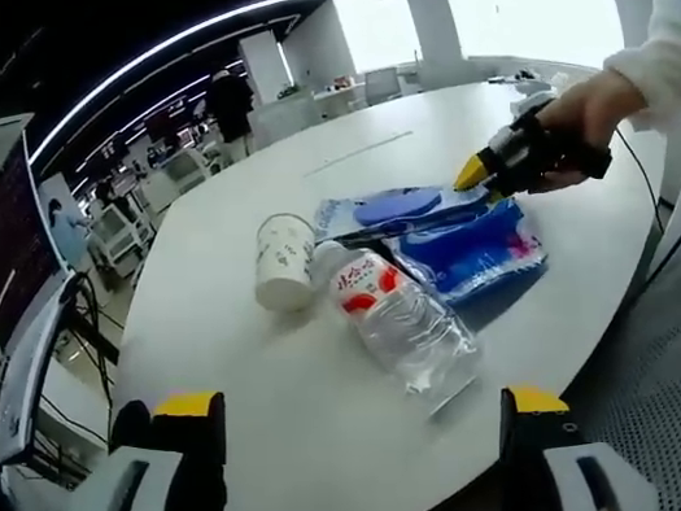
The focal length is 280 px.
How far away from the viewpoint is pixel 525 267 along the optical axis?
197mm

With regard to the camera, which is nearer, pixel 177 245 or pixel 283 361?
pixel 283 361

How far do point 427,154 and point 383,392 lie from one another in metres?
0.439

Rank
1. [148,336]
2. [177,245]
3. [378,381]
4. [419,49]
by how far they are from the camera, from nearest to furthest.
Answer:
1. [378,381]
2. [148,336]
3. [177,245]
4. [419,49]

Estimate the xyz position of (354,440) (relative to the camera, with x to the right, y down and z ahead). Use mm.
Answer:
(7, 124, 154)

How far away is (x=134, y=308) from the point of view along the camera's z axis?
0.410m

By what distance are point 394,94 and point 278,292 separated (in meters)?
3.211

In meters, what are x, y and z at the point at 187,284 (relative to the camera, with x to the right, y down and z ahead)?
(-0.249, 0.043, 0.393)

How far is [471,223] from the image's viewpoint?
0.211 meters

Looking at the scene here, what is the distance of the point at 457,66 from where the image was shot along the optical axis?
89.38 inches

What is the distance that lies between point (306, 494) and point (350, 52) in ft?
17.362

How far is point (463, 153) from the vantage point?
44.3 cm

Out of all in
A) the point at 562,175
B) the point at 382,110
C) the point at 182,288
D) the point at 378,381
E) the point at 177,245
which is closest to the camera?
the point at 378,381

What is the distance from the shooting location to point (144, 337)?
0.325m

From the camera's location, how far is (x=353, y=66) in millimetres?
4081

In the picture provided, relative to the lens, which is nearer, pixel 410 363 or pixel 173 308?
pixel 410 363

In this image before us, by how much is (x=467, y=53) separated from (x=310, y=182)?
2.874 meters

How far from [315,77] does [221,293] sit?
641.0 cm

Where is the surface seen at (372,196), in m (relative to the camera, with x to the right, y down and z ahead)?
(0.045, -0.083, 0.376)

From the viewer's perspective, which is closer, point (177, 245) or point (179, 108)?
point (177, 245)

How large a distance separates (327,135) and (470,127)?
1.533 feet

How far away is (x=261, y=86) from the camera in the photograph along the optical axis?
4960 millimetres

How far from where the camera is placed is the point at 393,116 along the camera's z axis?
83.7 centimetres
